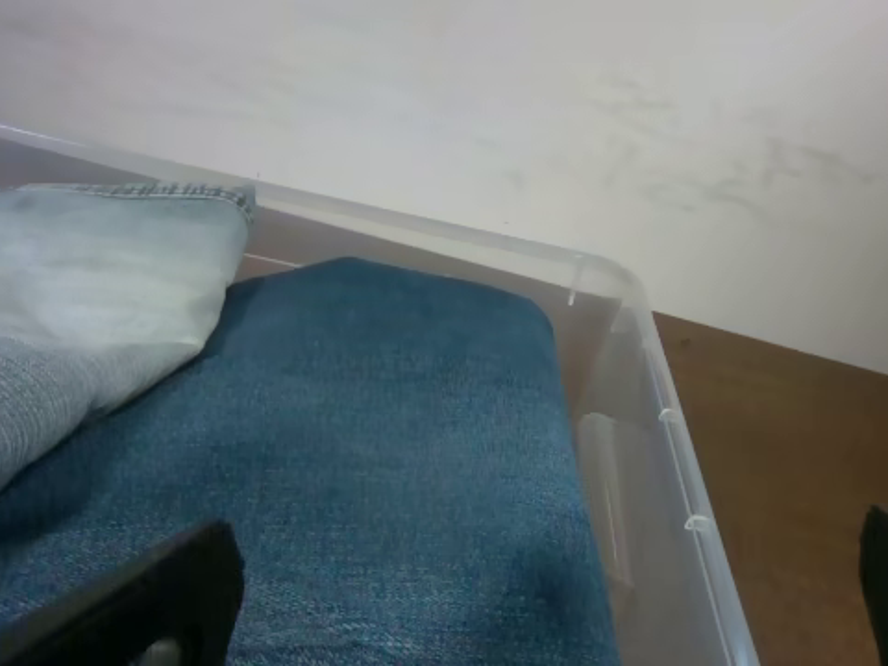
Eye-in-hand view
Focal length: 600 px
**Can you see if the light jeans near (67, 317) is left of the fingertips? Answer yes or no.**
yes

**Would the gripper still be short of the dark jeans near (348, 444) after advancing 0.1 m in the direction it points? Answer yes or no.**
no

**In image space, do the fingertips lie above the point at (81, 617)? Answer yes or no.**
yes

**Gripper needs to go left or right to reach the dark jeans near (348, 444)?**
left

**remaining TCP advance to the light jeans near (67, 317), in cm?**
12.6 cm

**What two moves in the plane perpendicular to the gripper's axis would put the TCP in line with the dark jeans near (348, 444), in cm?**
left: 5.6 cm; down: 3.9 cm

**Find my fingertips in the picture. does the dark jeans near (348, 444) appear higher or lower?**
higher

